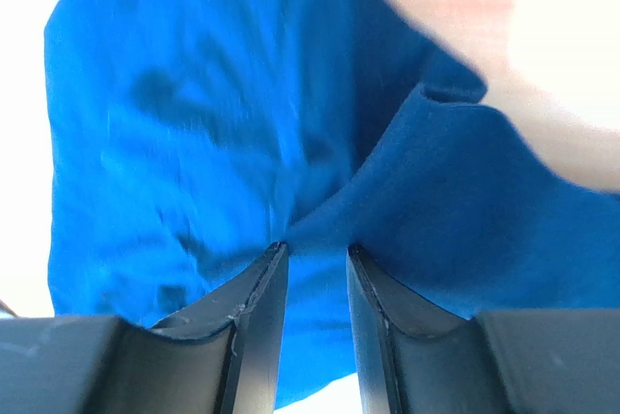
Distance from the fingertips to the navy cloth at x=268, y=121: 5 centimetres.
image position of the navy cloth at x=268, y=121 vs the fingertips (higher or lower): Higher.
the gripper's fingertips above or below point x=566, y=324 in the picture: Above.
